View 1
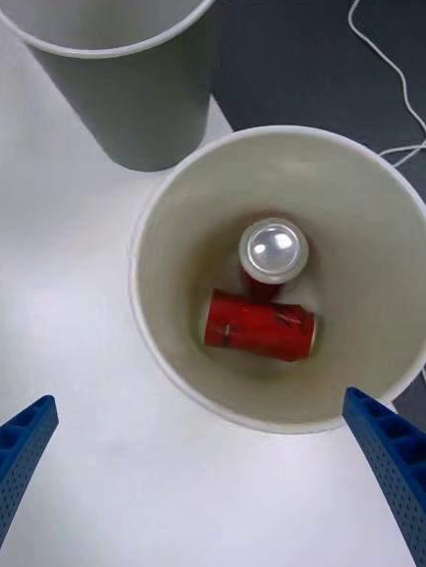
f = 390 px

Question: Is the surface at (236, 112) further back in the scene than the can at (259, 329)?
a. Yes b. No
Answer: a. Yes

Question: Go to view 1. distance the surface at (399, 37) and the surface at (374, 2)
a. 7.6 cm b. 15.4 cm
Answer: a. 7.6 cm

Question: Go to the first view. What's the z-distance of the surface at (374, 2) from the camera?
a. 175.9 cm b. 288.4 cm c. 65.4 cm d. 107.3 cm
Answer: c. 65.4 cm

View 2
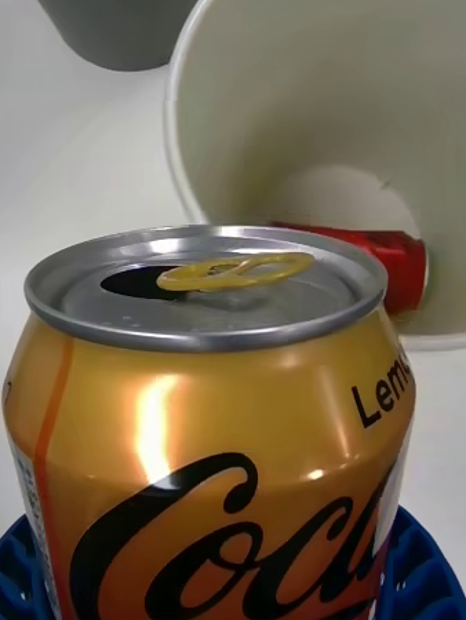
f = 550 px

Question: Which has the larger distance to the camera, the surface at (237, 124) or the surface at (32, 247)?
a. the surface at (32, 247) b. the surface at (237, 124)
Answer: a. the surface at (32, 247)

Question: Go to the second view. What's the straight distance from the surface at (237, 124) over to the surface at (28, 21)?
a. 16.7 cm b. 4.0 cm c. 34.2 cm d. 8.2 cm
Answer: c. 34.2 cm

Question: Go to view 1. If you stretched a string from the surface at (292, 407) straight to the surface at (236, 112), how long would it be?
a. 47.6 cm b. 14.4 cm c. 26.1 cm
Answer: a. 47.6 cm

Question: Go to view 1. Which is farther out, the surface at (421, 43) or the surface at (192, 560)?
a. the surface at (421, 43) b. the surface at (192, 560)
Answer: a. the surface at (421, 43)

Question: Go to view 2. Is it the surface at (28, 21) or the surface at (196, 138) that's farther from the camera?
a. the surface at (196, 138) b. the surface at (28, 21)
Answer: b. the surface at (28, 21)

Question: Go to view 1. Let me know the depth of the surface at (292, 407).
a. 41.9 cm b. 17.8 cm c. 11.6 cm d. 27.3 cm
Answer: d. 27.3 cm

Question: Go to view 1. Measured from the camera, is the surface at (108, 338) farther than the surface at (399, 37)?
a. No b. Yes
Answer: a. No

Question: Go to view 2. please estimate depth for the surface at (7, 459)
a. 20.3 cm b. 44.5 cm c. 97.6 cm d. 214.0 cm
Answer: b. 44.5 cm

